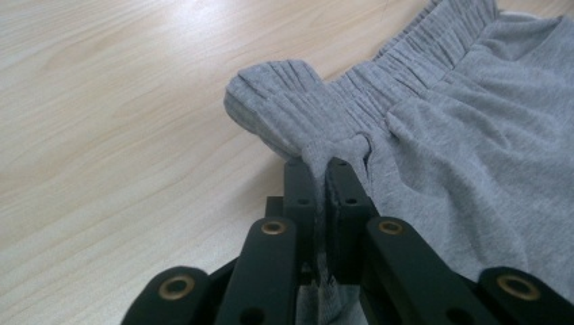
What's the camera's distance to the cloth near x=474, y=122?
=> ~201 mm.
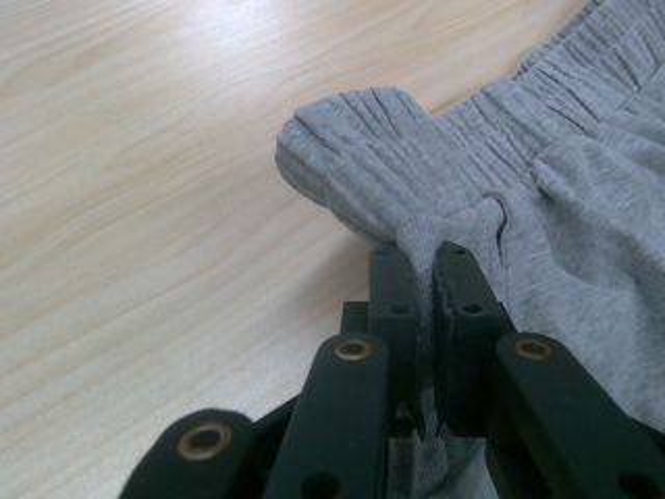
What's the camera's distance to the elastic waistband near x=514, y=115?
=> ~192 mm.
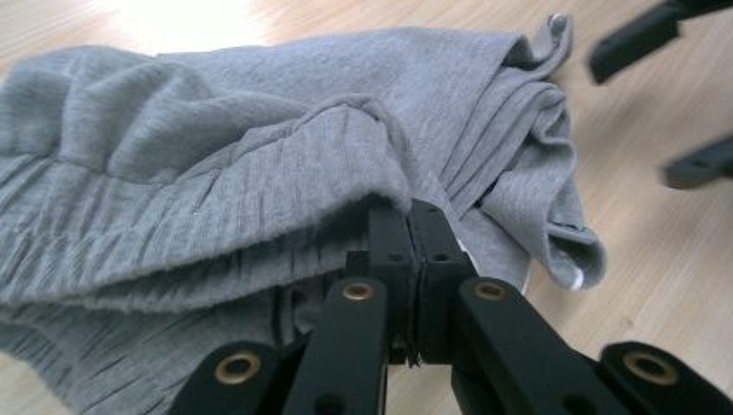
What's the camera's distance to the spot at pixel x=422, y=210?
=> ~107 mm.
